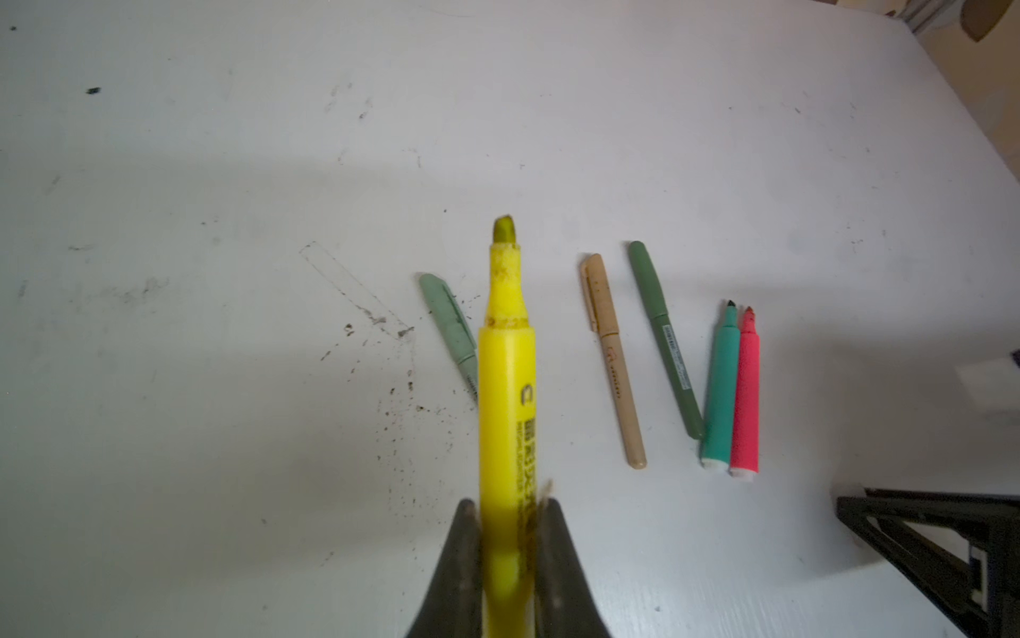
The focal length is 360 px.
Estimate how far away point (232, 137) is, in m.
0.242
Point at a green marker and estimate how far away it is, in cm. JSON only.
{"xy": [717, 444], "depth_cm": 22.7}
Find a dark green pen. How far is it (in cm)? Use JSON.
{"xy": [643, 267], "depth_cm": 26.5}
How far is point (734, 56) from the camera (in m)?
0.409
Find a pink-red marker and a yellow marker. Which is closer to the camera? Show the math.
Pink-red marker: at (745, 415), depth ~ 23.8 cm
Yellow marker: at (508, 335), depth ~ 7.5 cm
Depths: 7.5 < 23.8
Answer: yellow marker
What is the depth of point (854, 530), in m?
0.230
